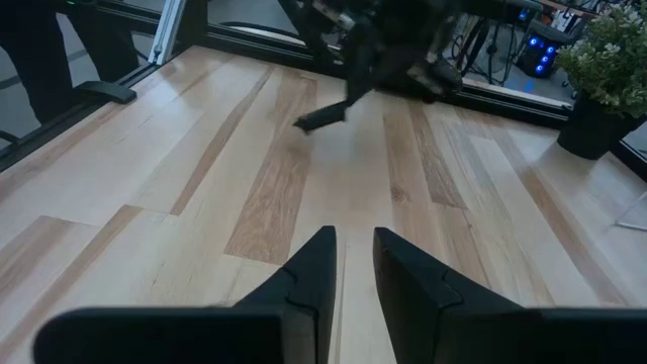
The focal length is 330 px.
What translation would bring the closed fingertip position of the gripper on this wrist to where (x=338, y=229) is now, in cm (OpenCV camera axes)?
(0.4, 2.0, 16.5)

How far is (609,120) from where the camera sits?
1.467 ft

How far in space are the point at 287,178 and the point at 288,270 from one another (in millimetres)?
242

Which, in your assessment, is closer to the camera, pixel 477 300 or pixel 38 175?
pixel 477 300

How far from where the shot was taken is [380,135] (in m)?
0.419

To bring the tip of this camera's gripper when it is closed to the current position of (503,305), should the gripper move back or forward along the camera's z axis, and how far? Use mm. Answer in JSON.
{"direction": "back", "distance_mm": 51}

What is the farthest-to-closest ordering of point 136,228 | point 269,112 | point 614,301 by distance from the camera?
point 269,112
point 614,301
point 136,228

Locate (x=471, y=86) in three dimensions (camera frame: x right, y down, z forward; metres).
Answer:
(0.276, -0.176, 0.595)

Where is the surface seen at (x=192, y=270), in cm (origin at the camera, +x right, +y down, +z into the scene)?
(-8.5, 5.8, 21.7)

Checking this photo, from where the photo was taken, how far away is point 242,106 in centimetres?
40.8

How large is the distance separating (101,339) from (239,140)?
32.4 cm

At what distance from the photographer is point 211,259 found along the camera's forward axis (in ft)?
0.746

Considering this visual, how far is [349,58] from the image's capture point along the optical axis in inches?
14.43

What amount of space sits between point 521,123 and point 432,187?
318 millimetres

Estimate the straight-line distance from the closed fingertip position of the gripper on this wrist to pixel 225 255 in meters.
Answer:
0.150

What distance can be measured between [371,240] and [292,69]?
36.6cm

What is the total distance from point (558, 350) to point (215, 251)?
223 mm

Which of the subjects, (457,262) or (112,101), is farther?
(112,101)

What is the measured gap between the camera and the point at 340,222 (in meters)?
0.280

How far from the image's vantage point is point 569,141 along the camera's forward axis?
0.499 meters

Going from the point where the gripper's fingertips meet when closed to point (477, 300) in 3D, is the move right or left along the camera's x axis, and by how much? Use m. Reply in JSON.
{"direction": "right", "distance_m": 0.018}

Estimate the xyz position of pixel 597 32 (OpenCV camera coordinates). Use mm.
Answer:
(362, -195, 424)

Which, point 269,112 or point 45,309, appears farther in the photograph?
point 269,112

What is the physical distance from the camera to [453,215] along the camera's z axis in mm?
318

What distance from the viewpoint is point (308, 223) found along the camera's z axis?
27.3cm

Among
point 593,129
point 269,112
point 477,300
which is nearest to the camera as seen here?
point 477,300

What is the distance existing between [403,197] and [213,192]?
180mm
